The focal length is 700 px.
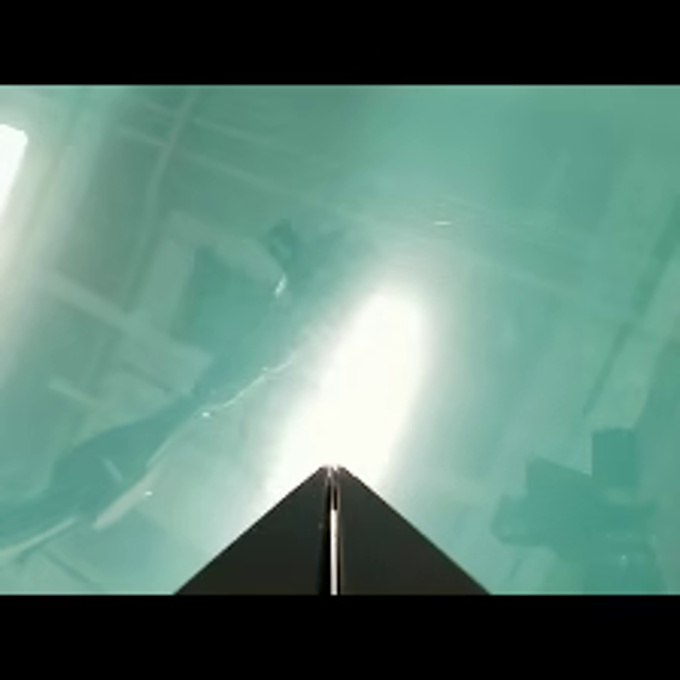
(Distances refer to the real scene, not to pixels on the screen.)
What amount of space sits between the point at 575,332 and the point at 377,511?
0.782 ft

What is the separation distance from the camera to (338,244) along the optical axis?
0.364 m

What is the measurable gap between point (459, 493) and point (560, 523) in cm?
4.8

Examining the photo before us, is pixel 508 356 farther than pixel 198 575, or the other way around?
pixel 508 356

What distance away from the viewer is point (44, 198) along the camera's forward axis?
16.41 inches

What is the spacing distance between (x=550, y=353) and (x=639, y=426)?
51 mm

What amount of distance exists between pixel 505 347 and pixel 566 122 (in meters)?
0.112

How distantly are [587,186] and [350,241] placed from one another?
11.7 centimetres

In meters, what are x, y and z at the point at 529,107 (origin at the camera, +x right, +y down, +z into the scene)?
(0.116, -0.134, 0.345)

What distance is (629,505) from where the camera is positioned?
0.321 meters

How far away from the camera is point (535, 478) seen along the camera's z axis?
338 mm

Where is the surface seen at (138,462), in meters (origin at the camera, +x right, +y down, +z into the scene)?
(-0.086, 0.046, 0.379)

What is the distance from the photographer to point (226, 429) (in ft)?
1.205

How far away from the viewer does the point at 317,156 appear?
1.202 feet

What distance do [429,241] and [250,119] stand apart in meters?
0.117

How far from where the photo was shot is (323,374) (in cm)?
36.8

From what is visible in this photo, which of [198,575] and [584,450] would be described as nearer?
[198,575]

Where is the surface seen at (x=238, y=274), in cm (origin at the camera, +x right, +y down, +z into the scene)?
(-3.0, -5.5, 37.1)

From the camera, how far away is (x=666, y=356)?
32.1 centimetres

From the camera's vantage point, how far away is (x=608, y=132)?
0.333 m
